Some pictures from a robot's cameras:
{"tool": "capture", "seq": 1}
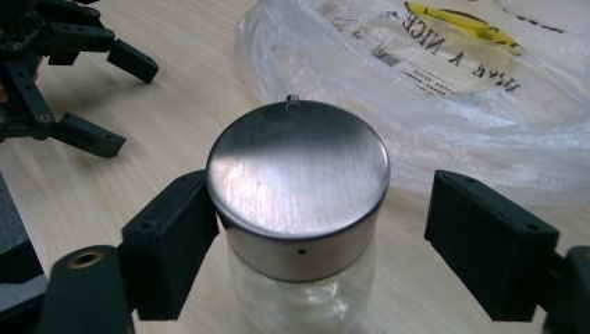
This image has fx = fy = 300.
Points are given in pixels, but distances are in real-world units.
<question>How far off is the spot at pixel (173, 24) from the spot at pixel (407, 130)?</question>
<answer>321 millimetres</answer>
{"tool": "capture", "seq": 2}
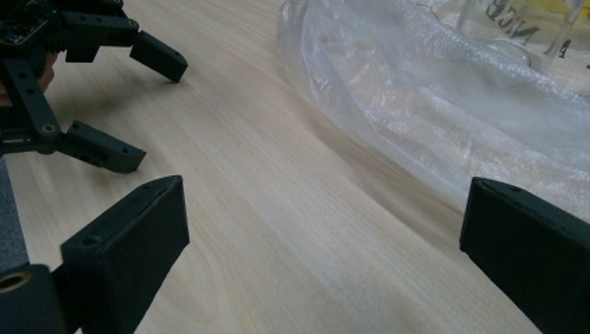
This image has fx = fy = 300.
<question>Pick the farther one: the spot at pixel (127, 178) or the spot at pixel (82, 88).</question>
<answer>the spot at pixel (82, 88)</answer>
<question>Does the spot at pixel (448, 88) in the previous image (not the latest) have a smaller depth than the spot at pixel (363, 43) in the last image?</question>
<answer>no</answer>
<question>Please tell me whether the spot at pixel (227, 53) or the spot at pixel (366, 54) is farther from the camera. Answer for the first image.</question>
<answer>the spot at pixel (227, 53)</answer>
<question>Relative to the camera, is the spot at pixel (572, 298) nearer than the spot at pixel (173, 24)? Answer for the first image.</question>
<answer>yes</answer>
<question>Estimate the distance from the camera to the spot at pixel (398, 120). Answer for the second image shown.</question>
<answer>167 millimetres</answer>
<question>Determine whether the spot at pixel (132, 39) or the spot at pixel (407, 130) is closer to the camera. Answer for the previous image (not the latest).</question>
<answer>the spot at pixel (407, 130)</answer>
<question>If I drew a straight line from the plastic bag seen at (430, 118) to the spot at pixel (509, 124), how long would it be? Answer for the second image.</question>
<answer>38 millimetres</answer>
